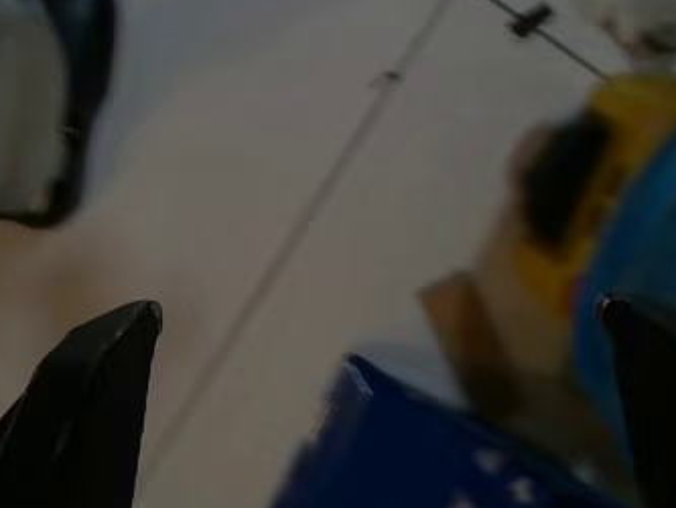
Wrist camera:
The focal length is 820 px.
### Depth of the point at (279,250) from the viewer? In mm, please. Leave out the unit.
644

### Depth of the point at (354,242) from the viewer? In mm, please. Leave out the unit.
650

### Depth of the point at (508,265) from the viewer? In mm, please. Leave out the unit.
674

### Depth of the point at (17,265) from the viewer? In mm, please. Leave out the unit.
614

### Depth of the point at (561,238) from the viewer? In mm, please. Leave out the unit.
626

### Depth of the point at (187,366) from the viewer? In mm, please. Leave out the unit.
661

